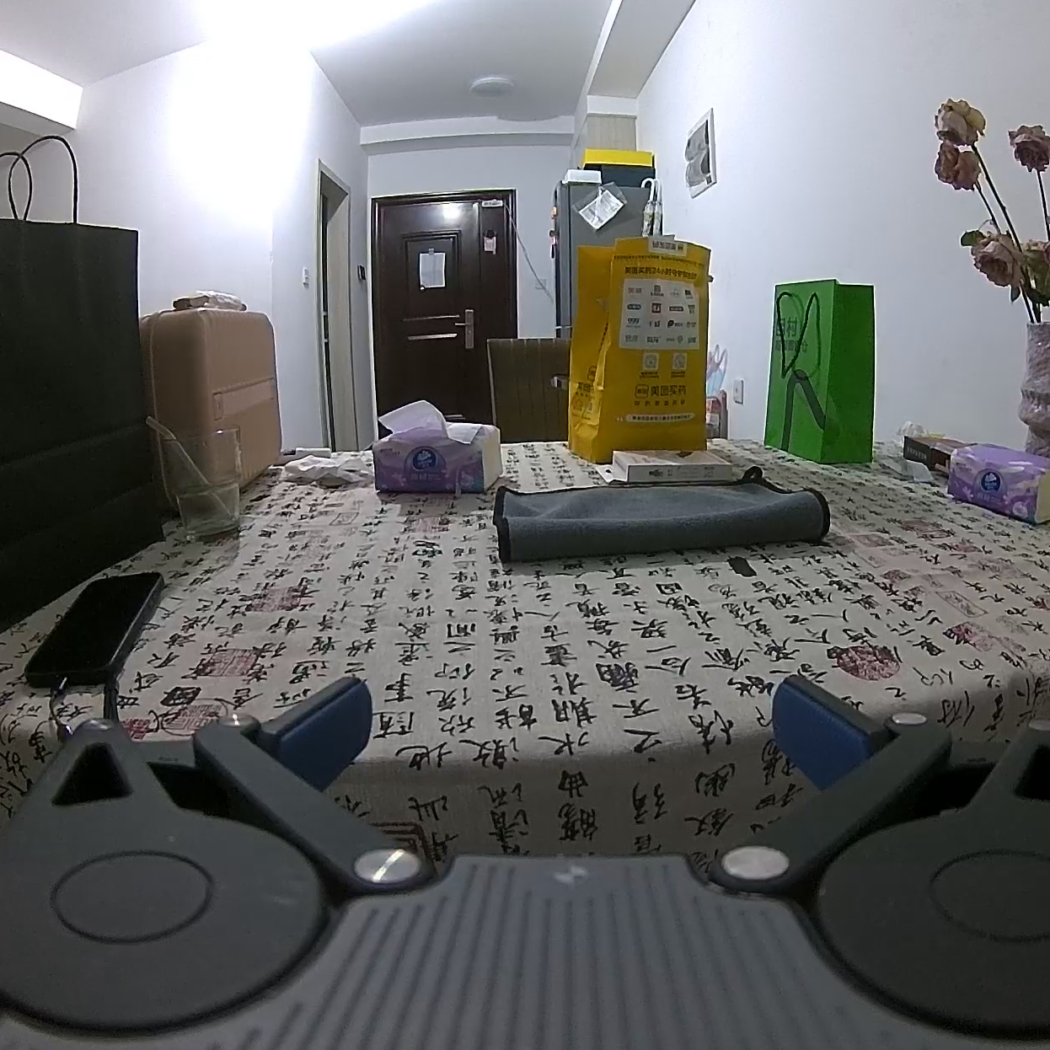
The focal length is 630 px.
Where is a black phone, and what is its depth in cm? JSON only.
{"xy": [88, 645], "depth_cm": 31.6}
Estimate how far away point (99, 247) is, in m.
0.41
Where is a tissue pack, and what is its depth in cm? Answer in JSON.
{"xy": [1005, 481], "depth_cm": 59.9}
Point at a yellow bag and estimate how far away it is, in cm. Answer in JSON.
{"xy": [640, 329], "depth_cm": 79.6}
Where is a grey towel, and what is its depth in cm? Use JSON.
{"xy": [617, 534], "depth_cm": 50.8}
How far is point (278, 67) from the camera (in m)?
2.34
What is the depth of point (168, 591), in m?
0.43
